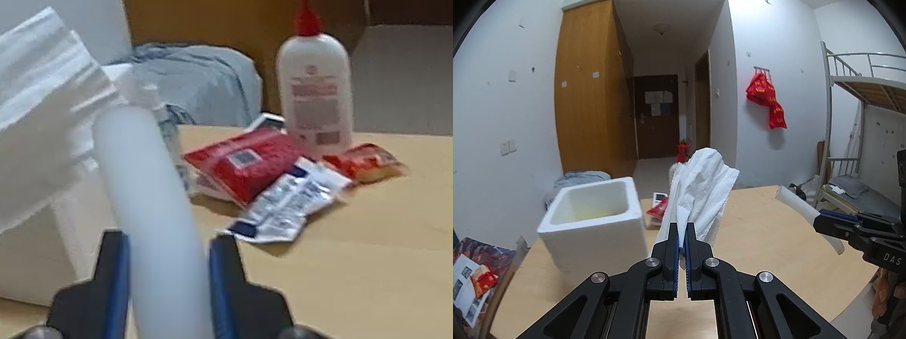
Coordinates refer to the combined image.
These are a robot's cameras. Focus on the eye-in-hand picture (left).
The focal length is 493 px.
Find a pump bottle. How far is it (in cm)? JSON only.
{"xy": [314, 89], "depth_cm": 52.3}
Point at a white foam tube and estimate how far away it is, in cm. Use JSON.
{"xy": [159, 217], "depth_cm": 12.8}
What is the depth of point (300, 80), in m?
0.527
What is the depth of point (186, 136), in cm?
70.2
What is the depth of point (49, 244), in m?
0.366
